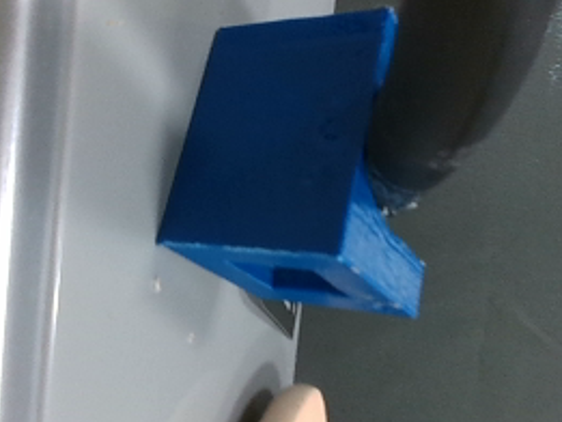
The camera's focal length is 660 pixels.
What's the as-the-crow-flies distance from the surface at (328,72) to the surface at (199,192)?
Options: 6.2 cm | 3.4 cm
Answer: 3.4 cm
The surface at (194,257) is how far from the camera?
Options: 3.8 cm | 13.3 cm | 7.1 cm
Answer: 13.3 cm
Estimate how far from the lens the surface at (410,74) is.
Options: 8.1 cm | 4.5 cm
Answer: 8.1 cm
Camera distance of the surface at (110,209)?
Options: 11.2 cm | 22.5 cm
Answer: 11.2 cm
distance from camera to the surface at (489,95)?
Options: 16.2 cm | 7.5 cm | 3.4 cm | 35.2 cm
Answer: 7.5 cm
